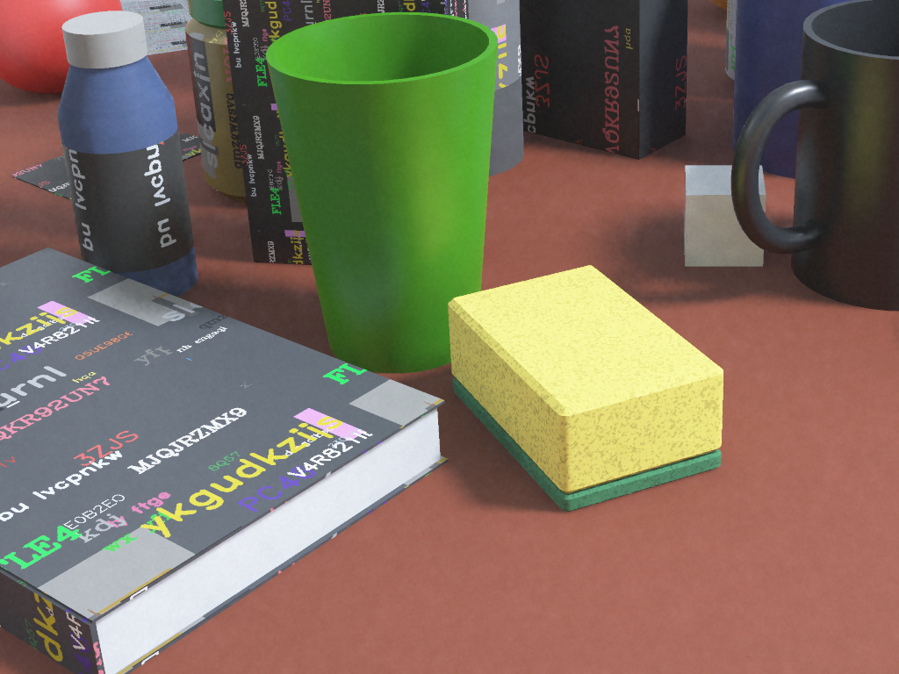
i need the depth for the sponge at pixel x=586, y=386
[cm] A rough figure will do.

The sponge at pixel x=586, y=386 sits about 49 centimetres away.

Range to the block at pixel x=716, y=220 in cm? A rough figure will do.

Maybe 63 centimetres.

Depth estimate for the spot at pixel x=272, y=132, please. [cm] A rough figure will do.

64 centimetres, roughly.

